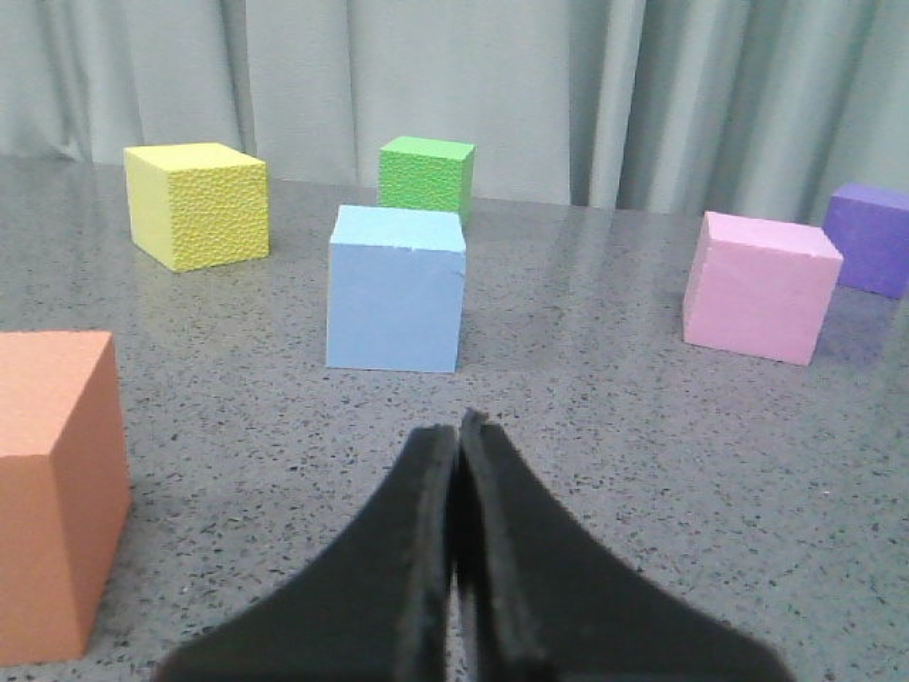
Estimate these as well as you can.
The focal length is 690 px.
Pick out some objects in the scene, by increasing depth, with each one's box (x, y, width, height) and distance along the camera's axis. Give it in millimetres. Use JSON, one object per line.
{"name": "orange block", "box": [0, 331, 131, 334], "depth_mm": 159}
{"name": "light blue block", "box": [327, 206, 139, 166], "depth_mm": 301}
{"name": "pink block", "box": [683, 212, 161, 153], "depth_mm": 355}
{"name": "yellow block", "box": [125, 144, 143, 127], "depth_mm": 396}
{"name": "purple block", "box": [824, 183, 85, 115], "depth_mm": 472}
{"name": "green block", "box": [378, 136, 98, 87], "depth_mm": 490}

